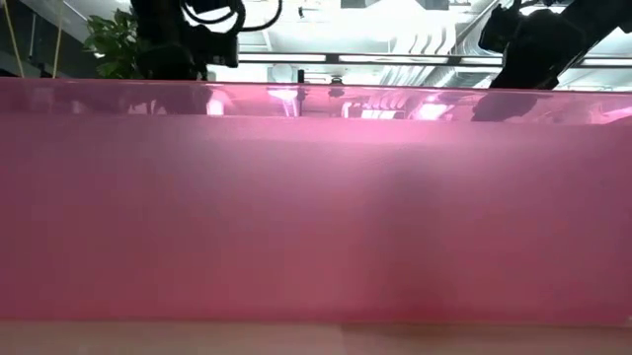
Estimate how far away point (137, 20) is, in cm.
39.2
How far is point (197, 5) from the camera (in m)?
0.403
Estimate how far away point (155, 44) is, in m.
0.326
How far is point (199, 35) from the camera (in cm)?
39.7
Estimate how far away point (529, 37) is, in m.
0.375
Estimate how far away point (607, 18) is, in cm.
35.8
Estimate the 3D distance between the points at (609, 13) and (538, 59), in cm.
11.0
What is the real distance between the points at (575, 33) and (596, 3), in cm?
10.4
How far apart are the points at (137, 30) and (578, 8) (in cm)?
51.1
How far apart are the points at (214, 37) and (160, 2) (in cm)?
7.1
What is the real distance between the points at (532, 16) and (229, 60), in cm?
34.7
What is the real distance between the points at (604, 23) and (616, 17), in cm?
1.5
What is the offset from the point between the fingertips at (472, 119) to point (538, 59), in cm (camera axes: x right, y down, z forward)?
3.4, -5.0, -7.2
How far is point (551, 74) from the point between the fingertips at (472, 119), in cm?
9.5
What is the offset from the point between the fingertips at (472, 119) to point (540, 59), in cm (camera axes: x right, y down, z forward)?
3.6, -5.0, -7.3
